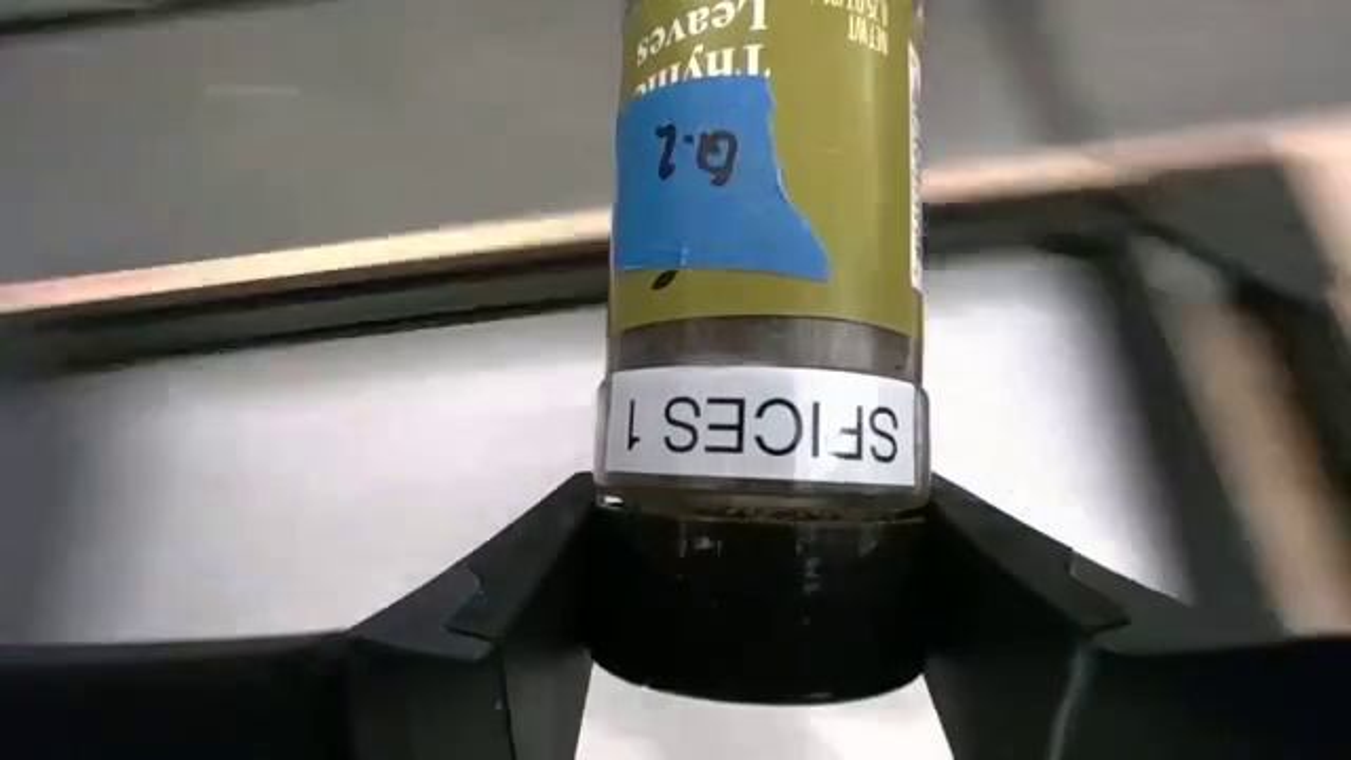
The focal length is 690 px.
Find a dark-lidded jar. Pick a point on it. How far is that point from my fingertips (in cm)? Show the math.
Where the fingertips would meet: pixel (752, 499), depth ≈ 10.9 cm
Dark-lidded jar: pixel (756, 581), depth ≈ 7.8 cm
Forward = object depth - fingertip depth = 7.8 - 10.9 = -3.1 cm
Right of the fingertips ≈ -0.2 cm
Down from the fingertips ≈ 0.4 cm
Total distance = sqrt(forward^2 + right^2 + down^2) = sqrt((-3.1)^2 + (-0.2)^2 + 0.4^2) = 3.1 cm
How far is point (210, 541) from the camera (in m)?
0.241
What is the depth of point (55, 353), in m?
0.259
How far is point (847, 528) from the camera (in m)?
0.081
